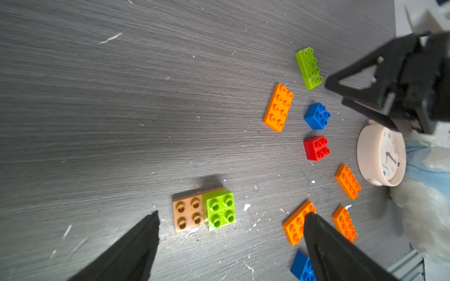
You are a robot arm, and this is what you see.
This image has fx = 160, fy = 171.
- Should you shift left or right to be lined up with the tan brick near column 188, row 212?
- Left.
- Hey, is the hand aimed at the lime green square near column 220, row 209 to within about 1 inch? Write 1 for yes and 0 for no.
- 0
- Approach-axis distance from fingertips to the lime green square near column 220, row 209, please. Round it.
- About 2 inches.
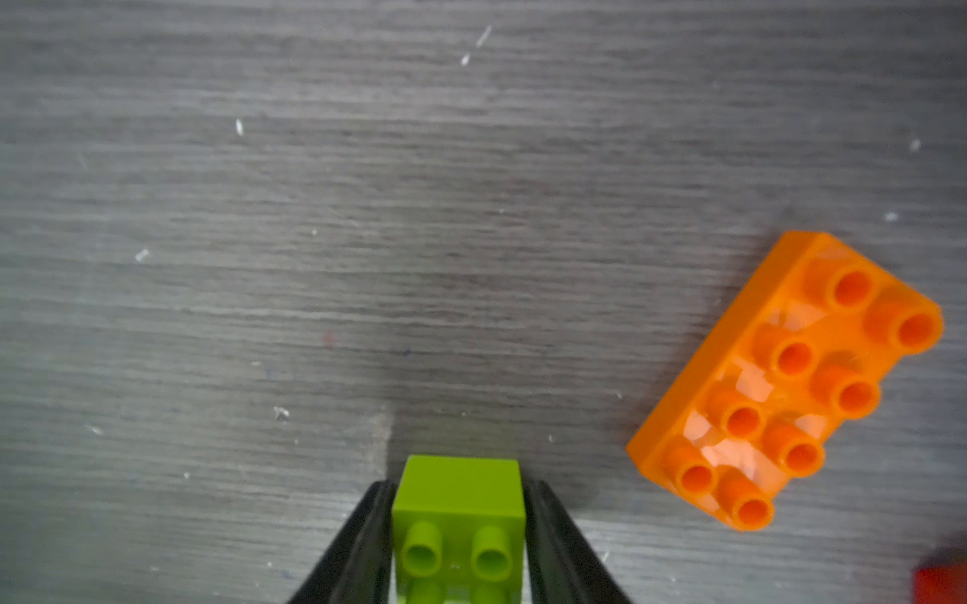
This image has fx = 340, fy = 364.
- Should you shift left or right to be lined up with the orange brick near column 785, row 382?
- Right.
